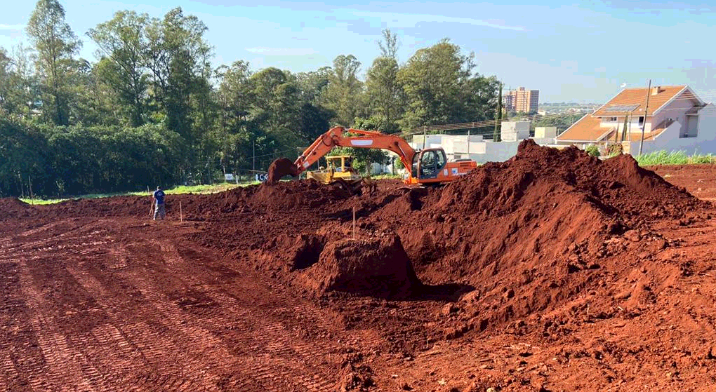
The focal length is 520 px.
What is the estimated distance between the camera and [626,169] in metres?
14.4

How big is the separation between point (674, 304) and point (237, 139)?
41.9 m

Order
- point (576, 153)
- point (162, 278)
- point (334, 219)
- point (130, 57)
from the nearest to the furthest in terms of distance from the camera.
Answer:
point (162, 278) < point (576, 153) < point (334, 219) < point (130, 57)

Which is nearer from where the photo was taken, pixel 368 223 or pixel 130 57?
pixel 368 223

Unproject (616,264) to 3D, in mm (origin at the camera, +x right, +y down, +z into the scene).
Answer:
(4614, 1227, 9218)

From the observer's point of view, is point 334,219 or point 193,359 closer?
point 193,359

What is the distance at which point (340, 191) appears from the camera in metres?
22.7

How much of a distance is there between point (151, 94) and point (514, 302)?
40274mm

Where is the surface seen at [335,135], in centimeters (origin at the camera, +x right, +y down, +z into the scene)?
(-90, -248, 2164)

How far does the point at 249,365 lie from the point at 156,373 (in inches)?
49.9

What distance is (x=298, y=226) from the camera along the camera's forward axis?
57.1 feet

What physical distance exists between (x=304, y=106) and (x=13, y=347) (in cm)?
4952

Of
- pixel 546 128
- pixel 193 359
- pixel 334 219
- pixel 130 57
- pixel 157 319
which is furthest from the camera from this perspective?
pixel 546 128

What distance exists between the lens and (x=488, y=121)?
62.4 metres

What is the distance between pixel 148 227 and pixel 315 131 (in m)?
40.4

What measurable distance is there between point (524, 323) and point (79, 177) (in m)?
34.9

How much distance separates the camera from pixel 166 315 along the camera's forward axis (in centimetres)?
955

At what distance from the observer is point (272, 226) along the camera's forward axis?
1746cm

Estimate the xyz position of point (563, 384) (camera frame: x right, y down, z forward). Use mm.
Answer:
(2269, 2086, 5700)

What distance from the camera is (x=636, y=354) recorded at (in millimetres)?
6087

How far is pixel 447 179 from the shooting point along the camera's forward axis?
2057 cm

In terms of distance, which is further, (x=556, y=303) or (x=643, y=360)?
(x=556, y=303)

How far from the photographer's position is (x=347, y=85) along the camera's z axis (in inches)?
2708
